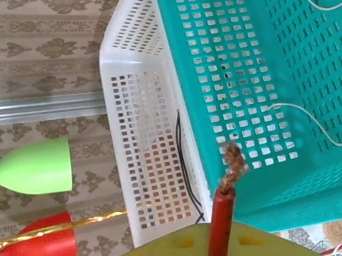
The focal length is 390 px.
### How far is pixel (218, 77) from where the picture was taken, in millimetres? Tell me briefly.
396 millimeters or so.

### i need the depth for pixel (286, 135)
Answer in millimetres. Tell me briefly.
Roughly 388 millimeters from the viewpoint.

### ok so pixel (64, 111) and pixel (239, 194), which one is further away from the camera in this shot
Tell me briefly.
Pixel (64, 111) is deeper.

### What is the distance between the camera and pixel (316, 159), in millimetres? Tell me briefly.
About 373 millimeters.

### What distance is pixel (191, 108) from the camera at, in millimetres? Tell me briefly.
382 millimeters or so.

